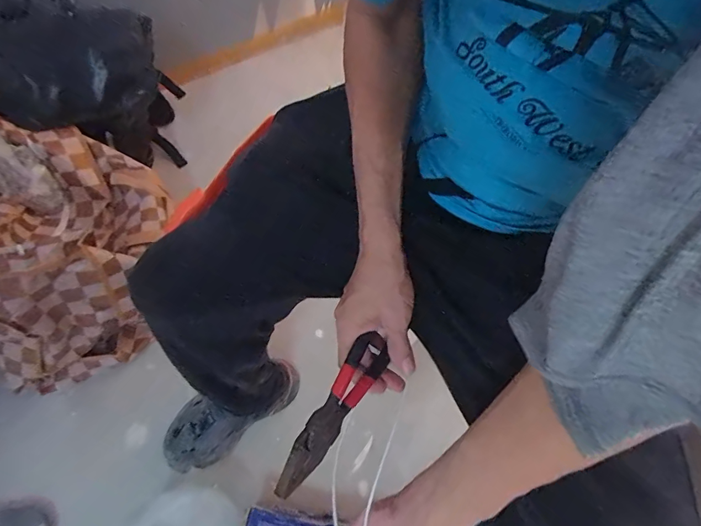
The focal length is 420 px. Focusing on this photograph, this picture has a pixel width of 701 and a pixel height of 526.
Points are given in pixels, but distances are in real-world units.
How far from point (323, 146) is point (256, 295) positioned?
0.210 m

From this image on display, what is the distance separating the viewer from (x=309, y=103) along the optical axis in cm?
48.7

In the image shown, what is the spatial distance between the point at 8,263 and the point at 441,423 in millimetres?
753

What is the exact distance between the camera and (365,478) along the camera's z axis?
82.1 cm

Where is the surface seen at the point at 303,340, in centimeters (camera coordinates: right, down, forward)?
(-10.3, 16.7, 90.8)

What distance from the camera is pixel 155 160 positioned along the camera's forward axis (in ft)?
3.571

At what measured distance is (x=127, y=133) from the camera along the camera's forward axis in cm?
100.0

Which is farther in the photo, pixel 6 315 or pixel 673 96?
pixel 6 315

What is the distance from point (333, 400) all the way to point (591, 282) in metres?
0.253

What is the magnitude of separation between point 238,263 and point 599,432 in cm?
39.8

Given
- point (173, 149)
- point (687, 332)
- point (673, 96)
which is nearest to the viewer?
point (673, 96)

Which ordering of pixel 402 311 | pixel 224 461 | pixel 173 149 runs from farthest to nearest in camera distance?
pixel 173 149, pixel 224 461, pixel 402 311

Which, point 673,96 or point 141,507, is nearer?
point 673,96

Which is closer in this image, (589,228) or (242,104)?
(589,228)

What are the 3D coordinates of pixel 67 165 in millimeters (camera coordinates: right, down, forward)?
(-590, -203, 865)

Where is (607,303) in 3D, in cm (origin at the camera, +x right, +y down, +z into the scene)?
(13.0, 2.1, 21.3)

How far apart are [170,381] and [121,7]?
893 mm

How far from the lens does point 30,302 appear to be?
668mm

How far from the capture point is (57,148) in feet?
2.801

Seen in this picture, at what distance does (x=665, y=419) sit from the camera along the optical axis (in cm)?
23.3

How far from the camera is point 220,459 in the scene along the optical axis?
0.796 meters

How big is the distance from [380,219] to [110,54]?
2.813 ft

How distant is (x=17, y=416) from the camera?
84.1cm
